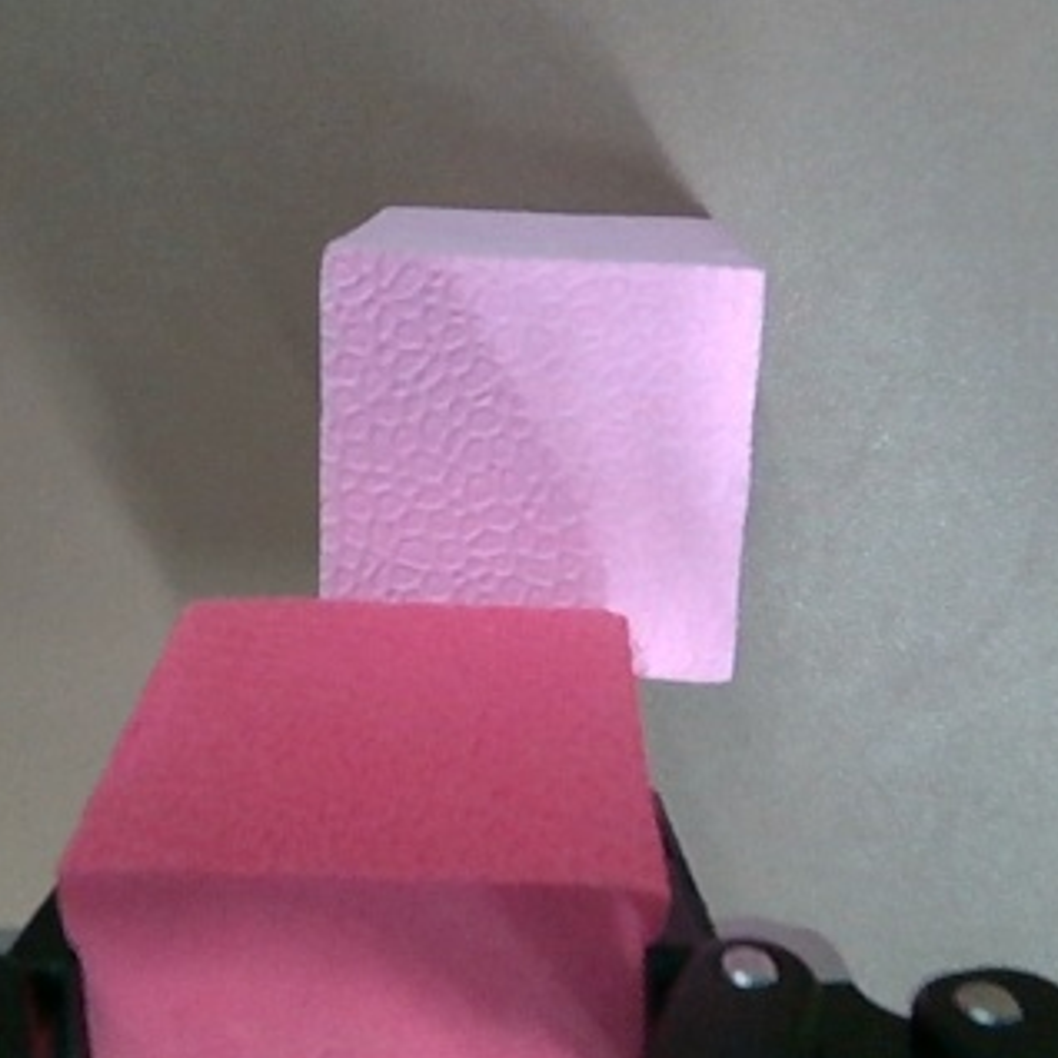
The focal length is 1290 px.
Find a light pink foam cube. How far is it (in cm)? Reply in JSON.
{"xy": [550, 430], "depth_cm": 17.7}
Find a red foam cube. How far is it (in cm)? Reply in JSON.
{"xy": [374, 850], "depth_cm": 12.3}
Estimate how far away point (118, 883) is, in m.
0.120
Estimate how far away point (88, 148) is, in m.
0.237
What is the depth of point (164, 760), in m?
0.138
